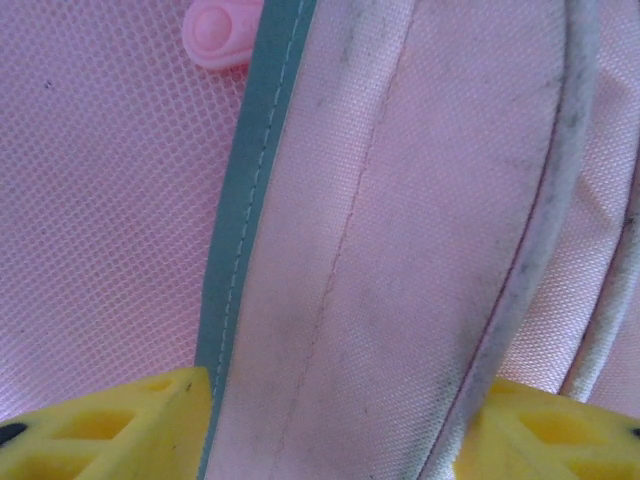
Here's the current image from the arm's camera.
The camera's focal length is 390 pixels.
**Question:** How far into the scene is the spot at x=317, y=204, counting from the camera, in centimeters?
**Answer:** 8.0

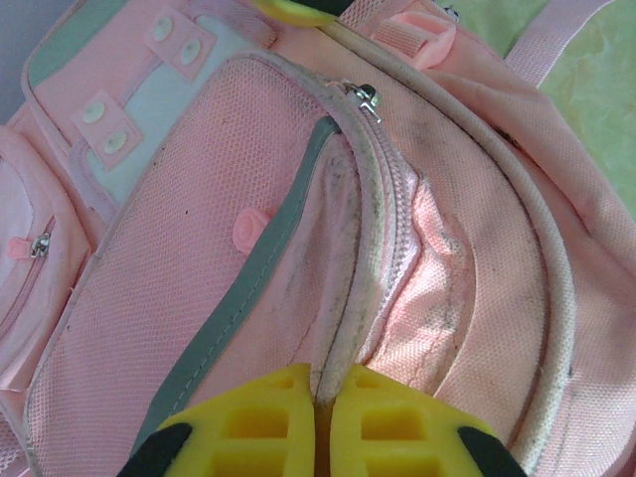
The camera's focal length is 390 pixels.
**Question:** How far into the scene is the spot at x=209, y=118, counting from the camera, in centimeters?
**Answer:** 15.1

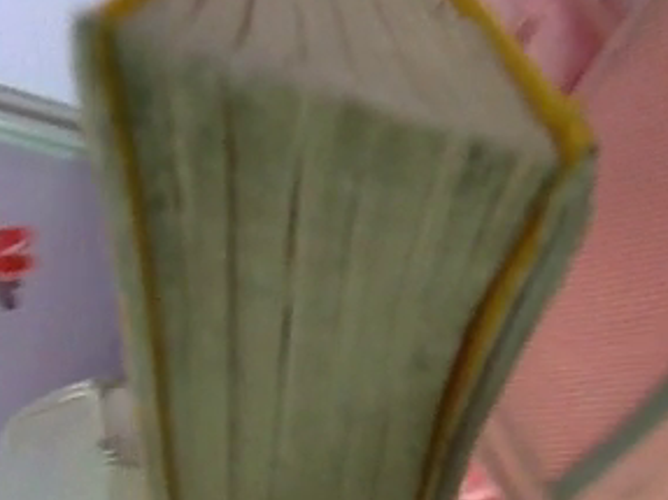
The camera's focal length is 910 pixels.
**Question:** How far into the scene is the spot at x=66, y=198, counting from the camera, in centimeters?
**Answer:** 75.5

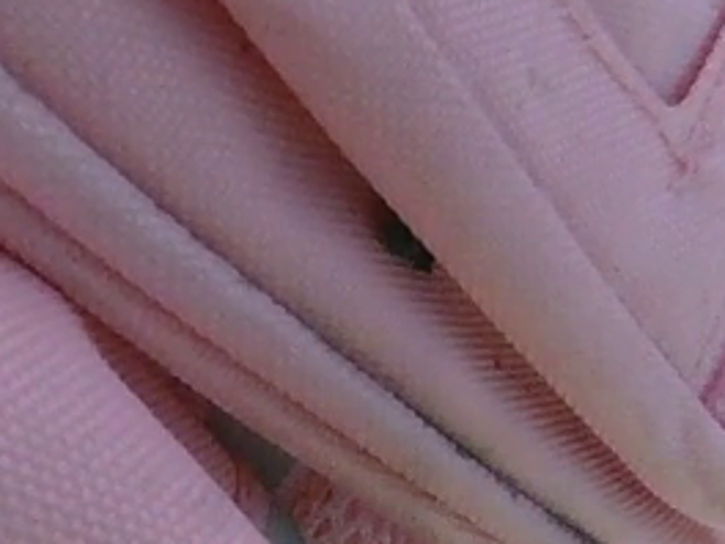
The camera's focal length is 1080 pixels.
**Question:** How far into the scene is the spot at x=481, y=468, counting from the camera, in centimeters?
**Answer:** 9.9

